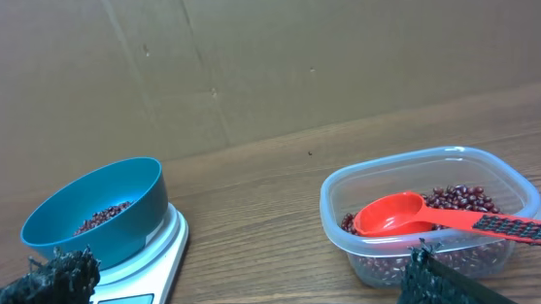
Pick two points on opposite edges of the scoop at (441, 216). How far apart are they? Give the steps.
Actual span ~ 13.7 cm
Edges: (359, 212), (537, 221)
Span in the image = sqrt((537 - 359)**2 + (221 - 212)**2) = 178 px
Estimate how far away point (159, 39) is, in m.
0.581
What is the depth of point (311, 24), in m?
0.539
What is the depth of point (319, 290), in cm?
29.5
